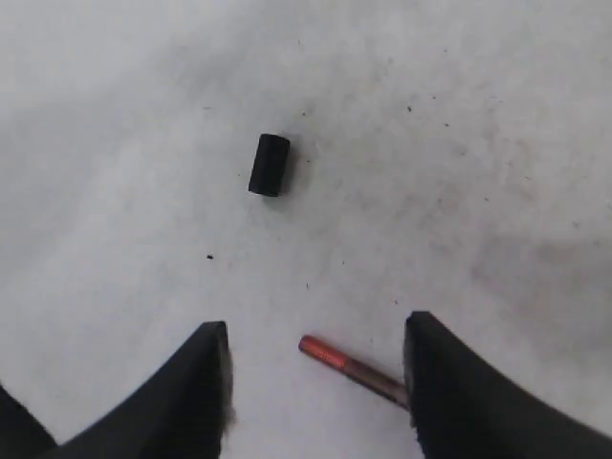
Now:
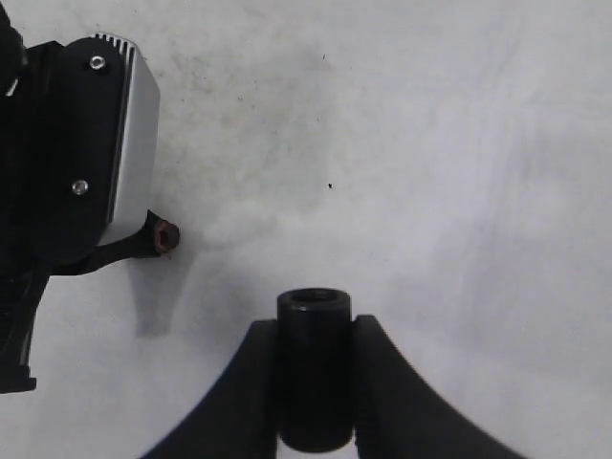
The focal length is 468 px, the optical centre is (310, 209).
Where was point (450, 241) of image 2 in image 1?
out of view
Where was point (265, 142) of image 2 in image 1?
[589, 294]
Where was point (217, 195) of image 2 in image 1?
[499, 345]
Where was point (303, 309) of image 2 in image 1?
moved
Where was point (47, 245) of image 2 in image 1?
moved
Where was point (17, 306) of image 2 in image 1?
moved
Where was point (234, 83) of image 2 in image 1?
[561, 195]
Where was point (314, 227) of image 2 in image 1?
out of view
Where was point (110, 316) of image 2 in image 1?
[336, 440]
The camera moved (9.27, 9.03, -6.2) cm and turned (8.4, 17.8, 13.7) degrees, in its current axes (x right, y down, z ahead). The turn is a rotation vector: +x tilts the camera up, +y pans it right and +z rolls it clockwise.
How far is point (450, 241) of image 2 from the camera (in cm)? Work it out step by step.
Same point in image 1: out of view, so can't triangulate
Depth: about 27.0 cm
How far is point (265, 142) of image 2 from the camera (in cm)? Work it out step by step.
Same point in image 1: (589, 294)
Lens distortion: small
Corrected for the turn = (589, 294) rotated by (-8.4, -17.8, -13.7) degrees = (442, 305)
Parallax in x = 442 - 265 = 177 px
Pixels from centre = 442 - 310 = 132 px
Depth = (focal length * move right - pixels from centre * move ahead) / parallax = (468 * 9.27 - 132 * (-6.2)) / 177 = (4338.36 - (-818.4)) / 177 = 5156.76 / 177 = 29.1 cm
